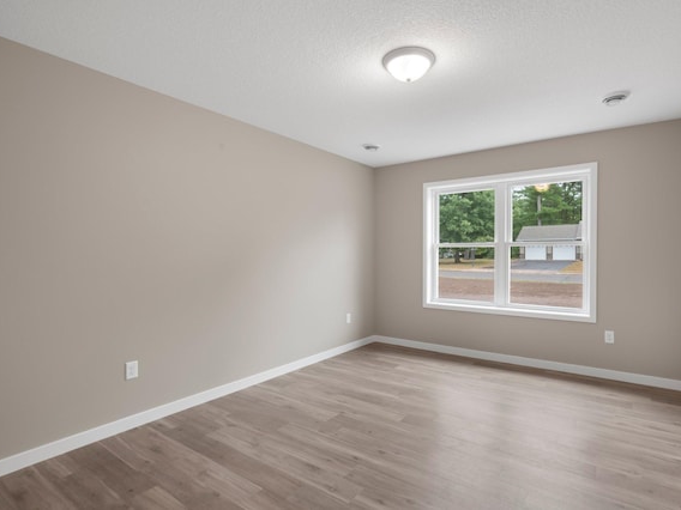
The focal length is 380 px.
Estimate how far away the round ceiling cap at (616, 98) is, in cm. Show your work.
Edge pixels: (602, 102), (630, 92)
Actual size ≈ 23.5 cm
Apparent size = √((630 - 602)² + (102 - 92)²) = 30 px
Depth = focal length · actual size / apparent size = 380 · 23.5 / 30 = 297.7 cm
